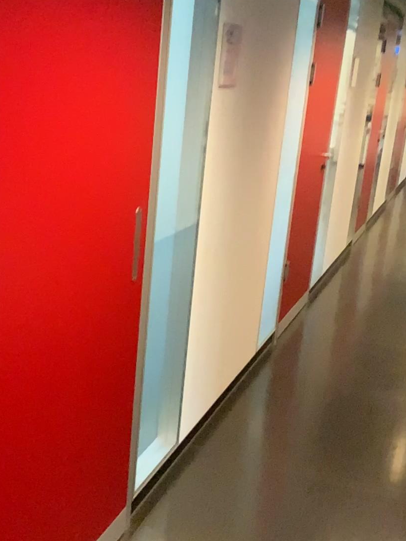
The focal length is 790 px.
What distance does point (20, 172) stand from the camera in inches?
66.5

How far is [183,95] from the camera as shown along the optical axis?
2836 mm

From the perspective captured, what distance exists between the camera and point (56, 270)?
1928 millimetres

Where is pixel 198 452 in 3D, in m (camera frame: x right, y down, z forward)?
(-0.02, 0.76, 3.31)

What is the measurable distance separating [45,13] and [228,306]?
2.05m

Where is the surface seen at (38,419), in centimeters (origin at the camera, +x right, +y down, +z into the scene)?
(-41, 37, 196)

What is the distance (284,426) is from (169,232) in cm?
127

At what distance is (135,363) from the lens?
8.51ft

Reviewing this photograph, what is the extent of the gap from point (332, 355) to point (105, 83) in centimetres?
300

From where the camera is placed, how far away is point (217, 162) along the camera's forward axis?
3102mm

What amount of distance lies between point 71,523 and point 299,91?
9.11 ft

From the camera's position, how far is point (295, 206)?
4.72 m

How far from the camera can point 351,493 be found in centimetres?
311

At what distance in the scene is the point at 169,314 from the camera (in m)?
2.91

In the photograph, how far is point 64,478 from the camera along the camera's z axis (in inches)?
85.6

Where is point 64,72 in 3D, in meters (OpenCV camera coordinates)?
(-0.31, -0.45, 1.80)
